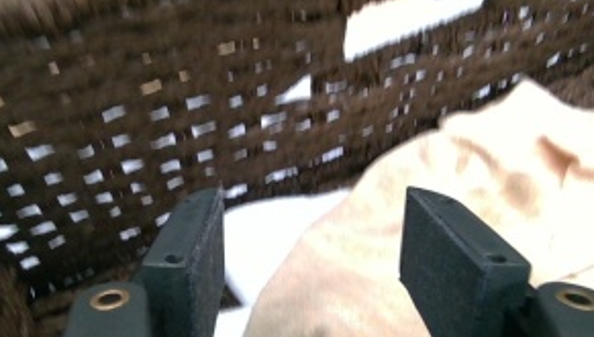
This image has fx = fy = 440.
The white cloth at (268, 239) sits 7.1 in from the camera.
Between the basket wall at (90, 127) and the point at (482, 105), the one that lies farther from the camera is the point at (482, 105).
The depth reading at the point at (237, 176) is 7.5 in.
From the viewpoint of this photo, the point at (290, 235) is 7.2 in away.
